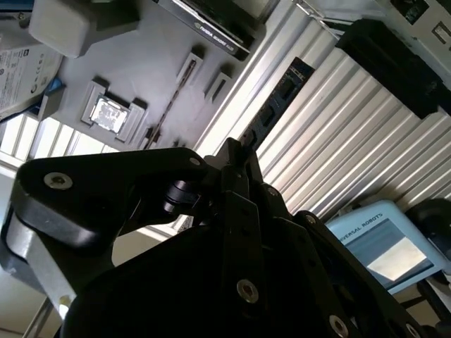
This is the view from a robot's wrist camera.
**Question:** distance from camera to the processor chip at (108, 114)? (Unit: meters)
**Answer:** 0.317m.

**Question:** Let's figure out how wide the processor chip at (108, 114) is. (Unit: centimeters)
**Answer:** 3.7cm.

